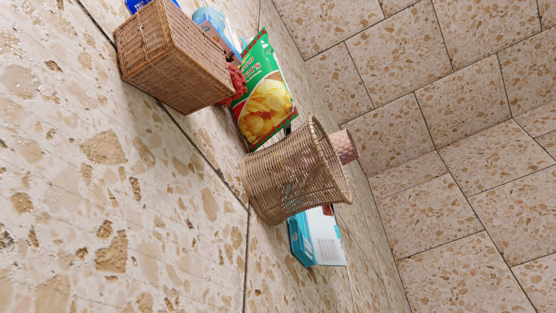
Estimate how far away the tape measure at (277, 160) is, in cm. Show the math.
Endpoints: (275, 151), (278, 172)
True size ≈ 6.2 cm
Size in the image = √((278 − 275)² + (172 − 151)²) = 21 px
Focal length ≈ 400 px
Depth = focal length × true size ÷ size in the image = 400 × 6.2 ÷ 21 = 118.1 cm
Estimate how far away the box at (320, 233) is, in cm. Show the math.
Endpoints: (313, 207), (327, 265)
True size ≈ 16.6 cm
Size in the image = √((327 − 313)² + (265 − 207)²) = 60 px
Depth = focal length × true size ÷ size in the image = 400 × 16.6 ÷ 60 = 110.7 cm
